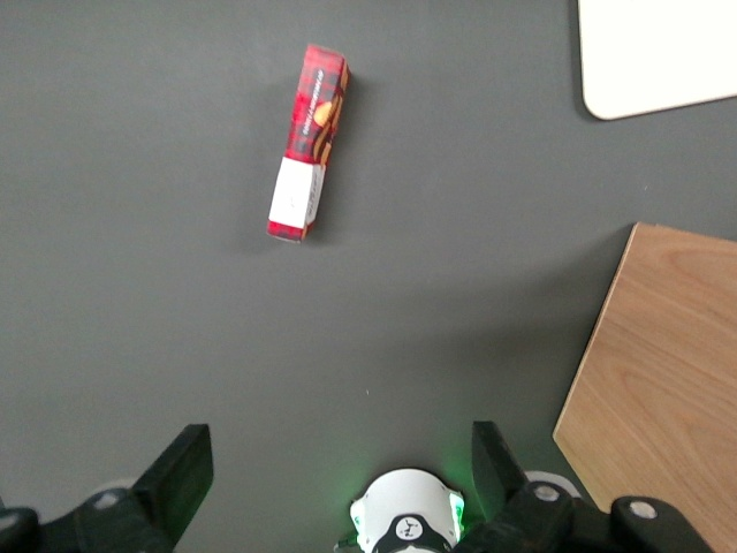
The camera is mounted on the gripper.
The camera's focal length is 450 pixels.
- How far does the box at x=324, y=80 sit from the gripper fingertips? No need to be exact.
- Approximately 42 cm.
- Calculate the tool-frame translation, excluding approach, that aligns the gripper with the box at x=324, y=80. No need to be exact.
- 4 cm to the left / 22 cm up.
